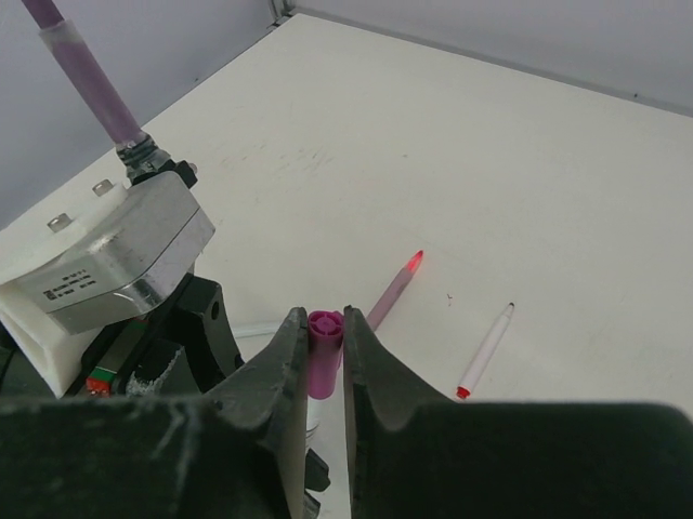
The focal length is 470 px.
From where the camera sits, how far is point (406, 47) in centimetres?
61.0

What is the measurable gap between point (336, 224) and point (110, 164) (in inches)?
13.19

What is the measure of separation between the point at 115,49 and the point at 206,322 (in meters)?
0.622

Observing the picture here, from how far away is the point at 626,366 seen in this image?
32.4 centimetres

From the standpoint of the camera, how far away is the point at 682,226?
379 millimetres

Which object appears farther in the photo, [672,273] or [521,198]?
[521,198]

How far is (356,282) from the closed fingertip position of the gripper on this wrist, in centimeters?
25.8

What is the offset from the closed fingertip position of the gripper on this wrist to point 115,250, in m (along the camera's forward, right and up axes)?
(-0.036, -0.051, 0.021)

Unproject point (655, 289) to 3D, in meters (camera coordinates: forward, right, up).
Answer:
(0.353, 0.230, -0.022)

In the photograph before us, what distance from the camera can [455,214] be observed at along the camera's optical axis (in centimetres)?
43.1

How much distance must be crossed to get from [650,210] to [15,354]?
0.445 m

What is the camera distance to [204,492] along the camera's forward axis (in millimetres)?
38

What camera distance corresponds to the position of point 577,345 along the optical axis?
338 mm

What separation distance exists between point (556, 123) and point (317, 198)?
9.88 inches

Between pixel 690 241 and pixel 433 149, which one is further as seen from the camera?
pixel 433 149

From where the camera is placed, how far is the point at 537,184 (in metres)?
0.434

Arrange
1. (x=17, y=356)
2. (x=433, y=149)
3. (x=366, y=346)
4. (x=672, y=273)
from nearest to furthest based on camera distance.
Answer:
1. (x=366, y=346)
2. (x=17, y=356)
3. (x=672, y=273)
4. (x=433, y=149)

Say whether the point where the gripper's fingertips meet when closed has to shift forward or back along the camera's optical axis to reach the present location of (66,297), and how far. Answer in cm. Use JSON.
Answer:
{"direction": "back", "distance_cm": 2.8}

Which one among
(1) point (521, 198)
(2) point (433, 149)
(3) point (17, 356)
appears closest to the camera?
(3) point (17, 356)

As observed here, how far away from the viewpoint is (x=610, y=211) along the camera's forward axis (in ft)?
1.315

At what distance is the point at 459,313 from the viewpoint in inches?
14.60

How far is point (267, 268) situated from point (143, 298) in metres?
0.316

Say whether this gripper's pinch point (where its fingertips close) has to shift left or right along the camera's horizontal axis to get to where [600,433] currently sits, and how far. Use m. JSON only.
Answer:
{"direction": "right", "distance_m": 0.024}

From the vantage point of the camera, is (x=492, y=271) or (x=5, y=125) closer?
(x=492, y=271)

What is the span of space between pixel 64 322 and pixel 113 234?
1.40 inches

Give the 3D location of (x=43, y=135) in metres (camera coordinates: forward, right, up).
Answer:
(0.624, -0.416, 0.170)

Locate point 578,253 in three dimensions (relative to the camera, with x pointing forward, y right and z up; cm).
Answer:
(38.2, 18.7, 0.5)
